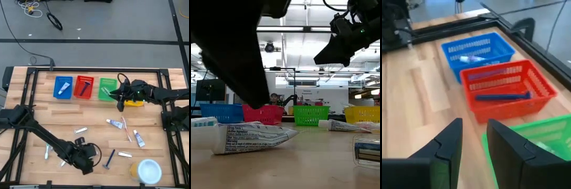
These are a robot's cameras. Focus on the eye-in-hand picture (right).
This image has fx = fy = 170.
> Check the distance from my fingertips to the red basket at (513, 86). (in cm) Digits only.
29.5
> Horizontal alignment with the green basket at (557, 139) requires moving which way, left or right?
right
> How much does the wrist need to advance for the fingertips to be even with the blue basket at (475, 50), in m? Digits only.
0.388
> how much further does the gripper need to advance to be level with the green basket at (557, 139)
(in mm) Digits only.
142
